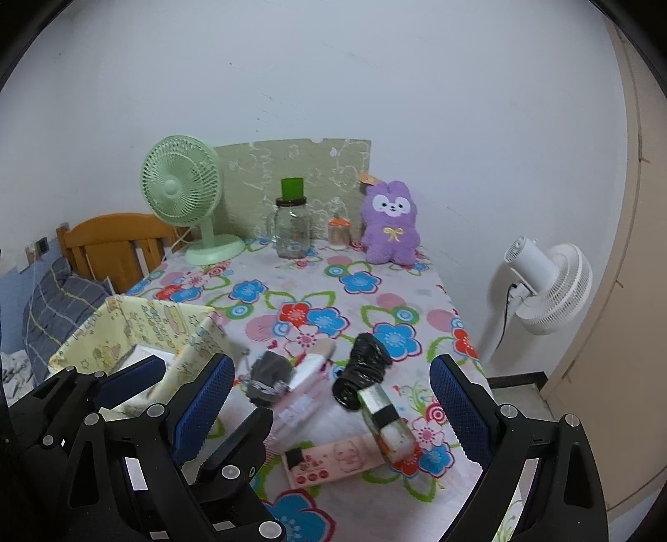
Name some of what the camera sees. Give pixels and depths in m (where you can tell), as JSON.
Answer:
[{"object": "pink flat box", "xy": [337, 458], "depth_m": 0.205}, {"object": "banded clear bottle", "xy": [385, 421]}, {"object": "grey crumpled cloth", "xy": [267, 377], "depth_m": 0.254}, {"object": "purple plush rabbit", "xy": [389, 222], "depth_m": 0.560}, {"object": "yellow fabric box", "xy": [166, 321], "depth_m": 0.278}, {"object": "black plastic bag roll", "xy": [362, 370], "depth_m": 0.277}]

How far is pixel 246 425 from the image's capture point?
101 millimetres

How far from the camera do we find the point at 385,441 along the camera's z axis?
0.190 metres

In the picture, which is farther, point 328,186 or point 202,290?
point 328,186

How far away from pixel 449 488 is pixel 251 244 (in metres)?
0.689

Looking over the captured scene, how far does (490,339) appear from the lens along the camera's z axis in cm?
85.7

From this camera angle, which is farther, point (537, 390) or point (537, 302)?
point (537, 390)

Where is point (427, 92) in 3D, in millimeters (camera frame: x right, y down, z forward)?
(246, -496, 489)

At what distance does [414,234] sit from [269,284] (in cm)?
34.6

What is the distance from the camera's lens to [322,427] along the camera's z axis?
0.802ft

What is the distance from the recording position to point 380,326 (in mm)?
392

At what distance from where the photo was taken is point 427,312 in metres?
0.424

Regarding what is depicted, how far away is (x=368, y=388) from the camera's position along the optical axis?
0.761ft

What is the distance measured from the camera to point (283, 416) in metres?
0.232

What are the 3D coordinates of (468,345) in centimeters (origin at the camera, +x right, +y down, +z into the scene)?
(21.2, 9.2, 35.0)

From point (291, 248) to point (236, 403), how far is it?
389 mm

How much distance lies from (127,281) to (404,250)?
1060 millimetres

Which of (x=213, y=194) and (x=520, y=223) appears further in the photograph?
(x=520, y=223)
